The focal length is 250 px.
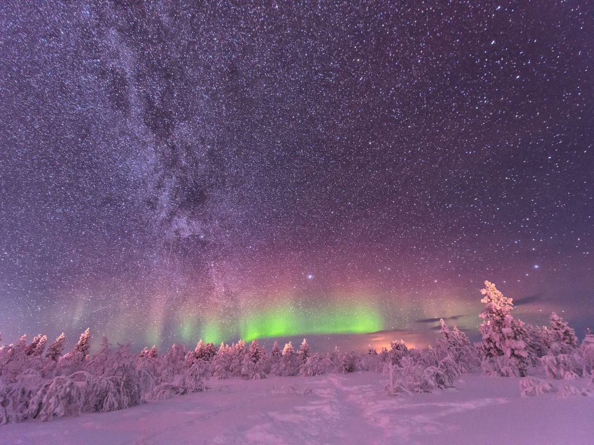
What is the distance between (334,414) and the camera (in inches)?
299

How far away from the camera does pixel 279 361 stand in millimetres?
29229

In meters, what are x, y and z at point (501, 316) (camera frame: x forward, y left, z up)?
(15.38, -12.53, -5.83)

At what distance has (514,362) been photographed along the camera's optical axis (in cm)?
1345

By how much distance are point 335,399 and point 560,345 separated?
60.8 ft

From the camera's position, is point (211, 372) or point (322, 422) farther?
point (211, 372)

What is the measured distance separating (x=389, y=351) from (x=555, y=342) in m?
14.7

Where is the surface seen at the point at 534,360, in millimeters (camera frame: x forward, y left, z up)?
(17658, -16688, -9802)

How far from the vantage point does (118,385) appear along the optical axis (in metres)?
8.81

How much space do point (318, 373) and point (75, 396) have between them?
796 inches

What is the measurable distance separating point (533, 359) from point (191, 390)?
2253 cm

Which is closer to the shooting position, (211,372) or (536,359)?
(536,359)

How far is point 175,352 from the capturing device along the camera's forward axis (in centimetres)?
2907

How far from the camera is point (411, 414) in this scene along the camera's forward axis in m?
6.55

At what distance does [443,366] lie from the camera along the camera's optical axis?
40.6 feet

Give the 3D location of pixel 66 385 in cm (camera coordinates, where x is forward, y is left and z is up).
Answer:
(685, 618, -442)

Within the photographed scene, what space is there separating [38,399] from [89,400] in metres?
1.83

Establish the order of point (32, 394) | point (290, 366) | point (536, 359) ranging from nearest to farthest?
point (32, 394) < point (536, 359) < point (290, 366)

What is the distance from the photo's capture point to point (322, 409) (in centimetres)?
812

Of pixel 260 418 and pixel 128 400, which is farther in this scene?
pixel 128 400

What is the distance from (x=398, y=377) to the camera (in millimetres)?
10708

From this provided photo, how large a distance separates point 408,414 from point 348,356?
20.9 m

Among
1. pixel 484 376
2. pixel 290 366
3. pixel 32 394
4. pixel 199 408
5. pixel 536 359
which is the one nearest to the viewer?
pixel 32 394
